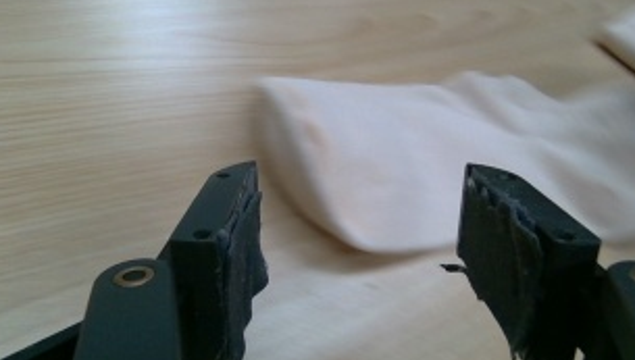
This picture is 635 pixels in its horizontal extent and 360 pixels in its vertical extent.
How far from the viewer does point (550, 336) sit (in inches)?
2.96

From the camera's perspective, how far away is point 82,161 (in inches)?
5.66

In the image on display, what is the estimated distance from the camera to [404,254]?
15.5cm

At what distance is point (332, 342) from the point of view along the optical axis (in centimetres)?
13.0

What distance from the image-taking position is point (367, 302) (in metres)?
0.14

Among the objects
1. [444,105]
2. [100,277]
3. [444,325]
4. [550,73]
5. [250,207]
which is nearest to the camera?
[100,277]

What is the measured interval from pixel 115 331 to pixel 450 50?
0.740ft

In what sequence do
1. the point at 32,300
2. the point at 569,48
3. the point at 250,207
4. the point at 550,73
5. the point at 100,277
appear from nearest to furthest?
the point at 100,277 < the point at 250,207 < the point at 32,300 < the point at 550,73 < the point at 569,48

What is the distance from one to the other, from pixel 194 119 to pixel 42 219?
0.199ft

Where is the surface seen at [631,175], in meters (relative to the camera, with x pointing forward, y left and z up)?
(0.210, -0.147, 0.002)

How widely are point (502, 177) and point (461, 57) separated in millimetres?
164

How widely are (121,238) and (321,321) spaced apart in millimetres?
64

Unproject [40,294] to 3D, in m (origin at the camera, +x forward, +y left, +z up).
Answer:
(0.117, 0.073, -0.030)

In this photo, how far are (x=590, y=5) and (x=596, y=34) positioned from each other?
0.04 metres

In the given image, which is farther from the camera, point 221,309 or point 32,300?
point 32,300

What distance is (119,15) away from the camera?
0.19m

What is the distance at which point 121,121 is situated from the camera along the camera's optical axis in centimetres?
15.7

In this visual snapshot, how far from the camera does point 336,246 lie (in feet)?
0.49

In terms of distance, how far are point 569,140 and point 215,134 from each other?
0.530 ft

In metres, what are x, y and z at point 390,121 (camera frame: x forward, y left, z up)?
(0.186, -0.030, 0.024)

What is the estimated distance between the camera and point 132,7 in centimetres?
19.5

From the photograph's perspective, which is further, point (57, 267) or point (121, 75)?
point (121, 75)
